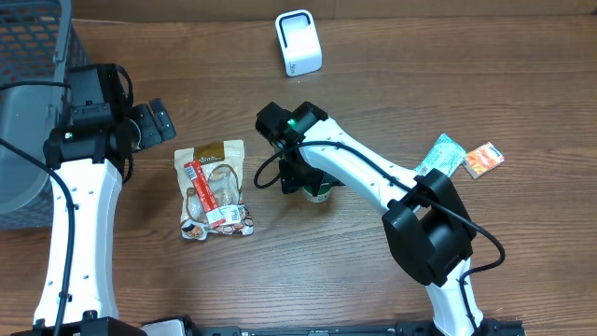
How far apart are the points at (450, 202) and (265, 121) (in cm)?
33.3
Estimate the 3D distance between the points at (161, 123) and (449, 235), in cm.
46.8
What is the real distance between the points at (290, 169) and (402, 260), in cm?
31.9
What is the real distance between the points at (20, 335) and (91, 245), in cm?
9.6
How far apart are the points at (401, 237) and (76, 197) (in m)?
0.36
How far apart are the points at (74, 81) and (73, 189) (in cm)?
15.4
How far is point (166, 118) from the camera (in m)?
0.69
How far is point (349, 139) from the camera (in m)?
0.58
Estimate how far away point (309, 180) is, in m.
0.77
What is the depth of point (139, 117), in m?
0.67
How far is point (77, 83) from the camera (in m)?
0.53
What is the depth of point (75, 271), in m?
0.41
